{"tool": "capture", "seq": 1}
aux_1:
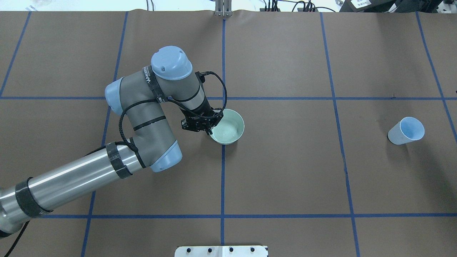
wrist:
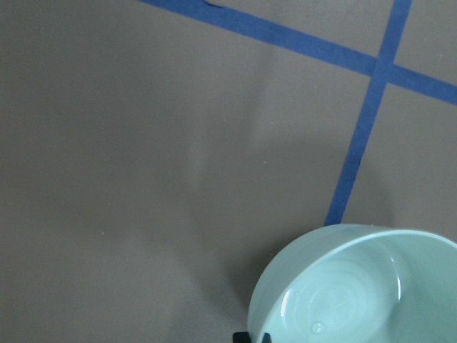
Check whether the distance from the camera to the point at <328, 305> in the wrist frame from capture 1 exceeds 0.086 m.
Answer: Yes.
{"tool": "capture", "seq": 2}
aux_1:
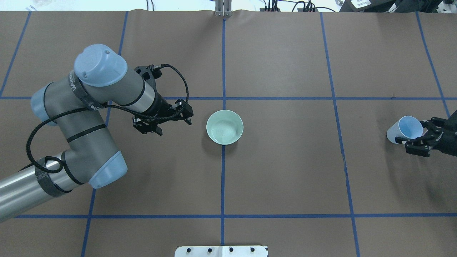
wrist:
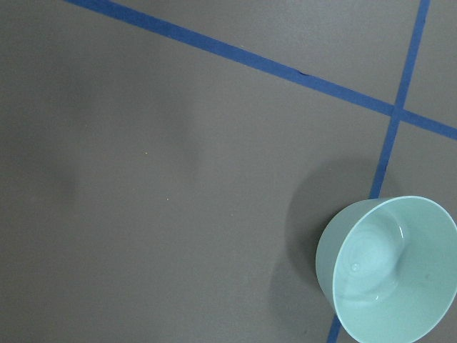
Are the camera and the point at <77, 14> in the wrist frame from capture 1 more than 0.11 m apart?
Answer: Yes.
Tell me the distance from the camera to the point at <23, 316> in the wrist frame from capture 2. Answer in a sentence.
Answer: From the lens, the point at <23, 316> in the wrist frame from capture 2 is about 0.232 m away.
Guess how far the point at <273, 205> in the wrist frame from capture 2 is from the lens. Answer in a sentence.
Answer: The photo places the point at <273, 205> in the wrist frame from capture 2 at a depth of 0.269 m.
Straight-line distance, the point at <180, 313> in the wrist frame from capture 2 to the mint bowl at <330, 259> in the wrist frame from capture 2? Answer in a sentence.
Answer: distance from the point at <180, 313> in the wrist frame from capture 2 to the mint bowl at <330, 259> in the wrist frame from capture 2 is roughly 0.123 m
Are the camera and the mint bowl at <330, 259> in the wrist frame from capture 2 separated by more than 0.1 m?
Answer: Yes.
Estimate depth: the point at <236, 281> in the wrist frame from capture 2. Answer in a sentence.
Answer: The point at <236, 281> in the wrist frame from capture 2 is at a depth of 0.269 m.
